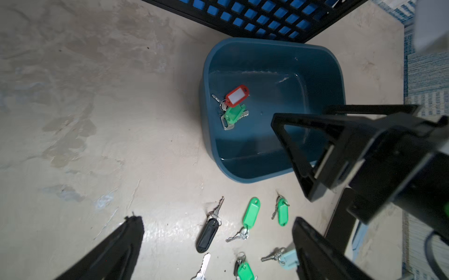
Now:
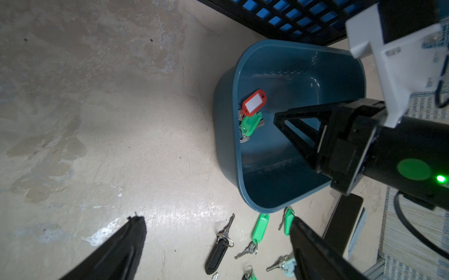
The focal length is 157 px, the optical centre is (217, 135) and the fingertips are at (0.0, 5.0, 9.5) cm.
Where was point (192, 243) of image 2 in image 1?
[183, 219]
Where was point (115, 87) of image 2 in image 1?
[120, 82]
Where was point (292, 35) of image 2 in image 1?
[268, 38]
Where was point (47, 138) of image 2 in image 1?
[69, 119]
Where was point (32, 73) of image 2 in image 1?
[62, 73]
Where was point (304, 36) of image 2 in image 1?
[279, 37]
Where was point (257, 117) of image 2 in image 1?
[241, 108]
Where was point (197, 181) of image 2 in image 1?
[187, 163]
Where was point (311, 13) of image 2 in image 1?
[277, 17]
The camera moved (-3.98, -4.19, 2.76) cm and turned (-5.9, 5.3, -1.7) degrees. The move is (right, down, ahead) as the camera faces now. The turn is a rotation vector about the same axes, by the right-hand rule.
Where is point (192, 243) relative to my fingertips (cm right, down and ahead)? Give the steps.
In image 1: (183, 219)
Lens distortion: small
Without the rotation = (183, 219) rotated by (5.9, -5.3, 1.7) degrees = (167, 200)
Parallax in y = 200 - 243 = -43 px
Pixels from centre = 200 - 135 = 65 px
Depth = (focal length · move down - pixels from centre · move ahead) / parallax = (157 · (-4.19) - 65 · 2.76) / (-43) = (-657.83 - 179.4) / (-43) = -837.23 / (-43) = 19.5 cm
Right of the camera ≈ -3.1 cm
Down from the camera ≈ 12.5 cm
Offset = (right, down, depth) - fingertips = (-3.1, 12.5, 19.5) - (0.0, 5.0, 9.5) = (-3.1, 7.5, 10.0) cm
Is that point where the fingertips would close? no
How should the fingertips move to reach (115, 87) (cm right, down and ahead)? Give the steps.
In image 1: (120, 82)
Lens distortion: small, but non-square pixels can throw off triangulation
Depth by eye ≈ 14.9 cm
Right of the camera ≈ -9.7 cm
Down from the camera ≈ -4.3 cm
Offset = (right, down, depth) - fingertips = (-9.7, -4.3, 14.9) - (0.0, 5.0, 9.5) = (-9.7, -9.3, 5.4) cm
Is that point where the fingertips would close? no
